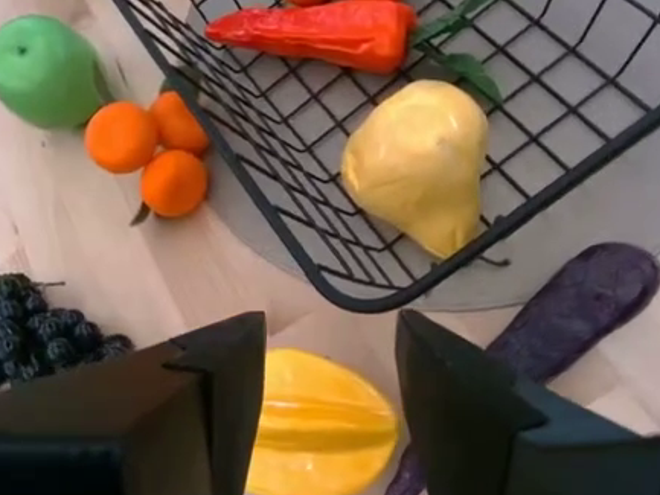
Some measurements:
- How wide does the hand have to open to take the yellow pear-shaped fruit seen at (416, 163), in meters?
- 0.065 meters
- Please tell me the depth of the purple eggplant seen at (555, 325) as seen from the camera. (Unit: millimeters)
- 210 millimeters
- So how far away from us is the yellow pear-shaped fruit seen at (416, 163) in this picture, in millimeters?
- 218 millimeters
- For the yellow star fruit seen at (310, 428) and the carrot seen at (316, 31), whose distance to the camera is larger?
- the carrot
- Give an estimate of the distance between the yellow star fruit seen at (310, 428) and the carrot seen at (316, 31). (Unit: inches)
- 9.0 inches
